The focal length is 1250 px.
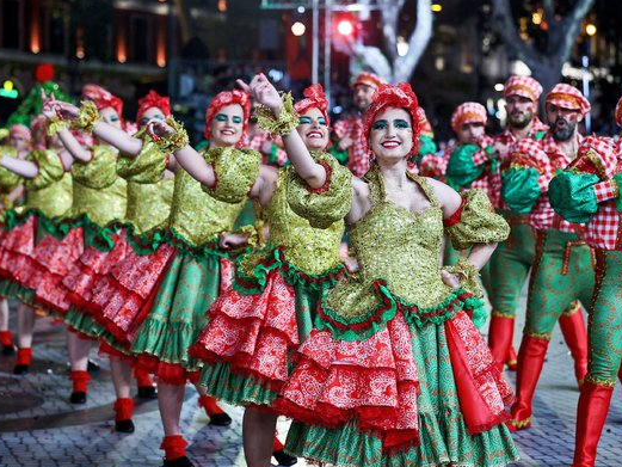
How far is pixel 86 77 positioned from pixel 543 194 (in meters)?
41.6

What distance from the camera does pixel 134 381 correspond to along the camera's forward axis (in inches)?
386

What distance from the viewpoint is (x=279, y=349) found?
239 inches

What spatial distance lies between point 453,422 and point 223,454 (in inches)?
109

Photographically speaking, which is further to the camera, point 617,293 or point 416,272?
point 617,293

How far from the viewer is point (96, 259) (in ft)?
27.3

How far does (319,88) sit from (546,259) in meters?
2.24

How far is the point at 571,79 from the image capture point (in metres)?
32.8

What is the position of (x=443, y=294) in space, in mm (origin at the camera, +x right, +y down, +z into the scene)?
(560, 257, 5266)

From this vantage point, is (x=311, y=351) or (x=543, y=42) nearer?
(x=311, y=351)

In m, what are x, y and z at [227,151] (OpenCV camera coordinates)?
(-0.42, -0.42, 6.30)

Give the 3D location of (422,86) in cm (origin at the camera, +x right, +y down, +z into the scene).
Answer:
(484, -640, 5425)

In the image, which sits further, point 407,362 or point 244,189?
point 244,189

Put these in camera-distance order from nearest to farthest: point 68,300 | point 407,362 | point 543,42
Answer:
point 407,362
point 68,300
point 543,42

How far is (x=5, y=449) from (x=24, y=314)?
2.79 m

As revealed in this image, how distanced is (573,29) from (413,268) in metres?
19.8

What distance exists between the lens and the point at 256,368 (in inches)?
236

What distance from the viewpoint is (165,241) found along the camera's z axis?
733 centimetres

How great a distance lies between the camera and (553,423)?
8.27 meters

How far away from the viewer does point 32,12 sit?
47.5 meters

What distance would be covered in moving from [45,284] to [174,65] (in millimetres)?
24835

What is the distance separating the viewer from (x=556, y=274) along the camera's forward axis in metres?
7.97

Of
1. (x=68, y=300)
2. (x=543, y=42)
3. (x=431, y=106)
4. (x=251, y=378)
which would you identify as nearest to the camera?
(x=251, y=378)
